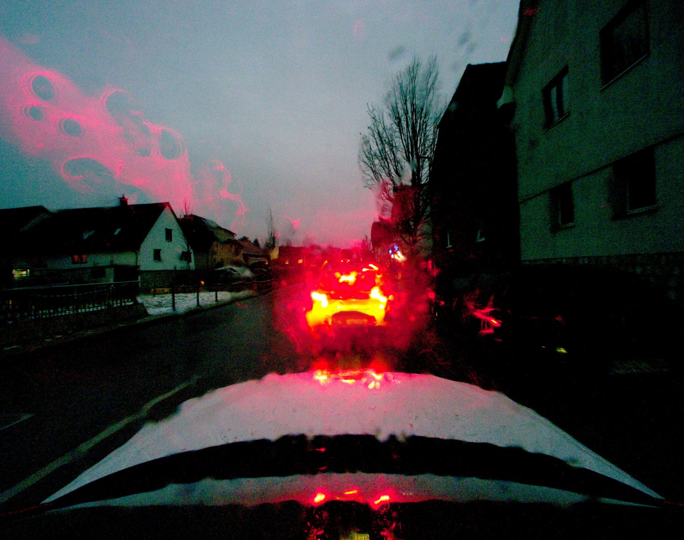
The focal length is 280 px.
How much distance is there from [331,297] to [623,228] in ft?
20.3

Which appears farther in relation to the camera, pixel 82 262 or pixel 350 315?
pixel 82 262

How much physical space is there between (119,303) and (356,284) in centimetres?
690

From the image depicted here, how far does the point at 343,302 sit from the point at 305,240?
4000 cm

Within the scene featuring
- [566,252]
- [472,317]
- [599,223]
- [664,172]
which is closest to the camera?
[472,317]

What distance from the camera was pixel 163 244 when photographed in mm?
30736

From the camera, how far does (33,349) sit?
17.3 ft

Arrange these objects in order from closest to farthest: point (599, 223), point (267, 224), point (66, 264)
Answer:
point (599, 223), point (267, 224), point (66, 264)

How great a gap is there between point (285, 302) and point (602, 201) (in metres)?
10.8

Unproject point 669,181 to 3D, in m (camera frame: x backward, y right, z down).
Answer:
(-4.75, 5.65, -1.51)

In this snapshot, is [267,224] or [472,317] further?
[267,224]

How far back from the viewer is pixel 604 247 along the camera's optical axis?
6117mm

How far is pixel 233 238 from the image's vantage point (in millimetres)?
58273

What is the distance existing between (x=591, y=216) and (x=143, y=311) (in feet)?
40.1

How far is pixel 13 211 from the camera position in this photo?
31.5 metres

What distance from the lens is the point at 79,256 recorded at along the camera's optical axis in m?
28.1

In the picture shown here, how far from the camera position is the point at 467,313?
427 cm

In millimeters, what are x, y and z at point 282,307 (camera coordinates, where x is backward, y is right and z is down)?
(-10717, -2314, 1430)

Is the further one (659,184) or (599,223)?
(599,223)

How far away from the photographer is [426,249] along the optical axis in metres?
23.9

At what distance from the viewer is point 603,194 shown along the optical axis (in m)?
6.06

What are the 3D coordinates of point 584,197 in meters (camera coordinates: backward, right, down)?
(-6.59, 5.79, -1.72)

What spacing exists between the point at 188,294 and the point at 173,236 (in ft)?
63.8
